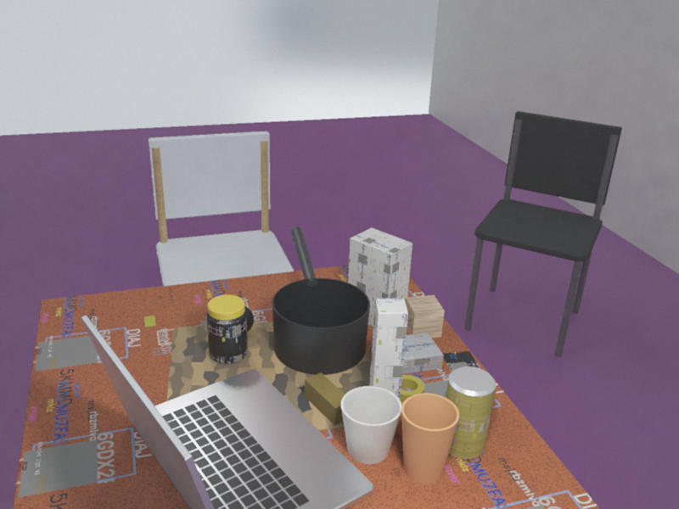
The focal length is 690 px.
> Let me know the depth of the laptop at x=237, y=444. Use millimeters.
990
> Let me know the depth of the box at x=379, y=266. Use millimeters.
1241
> Let me know the depth of the cube at x=424, y=316. Use millimeters.
1253
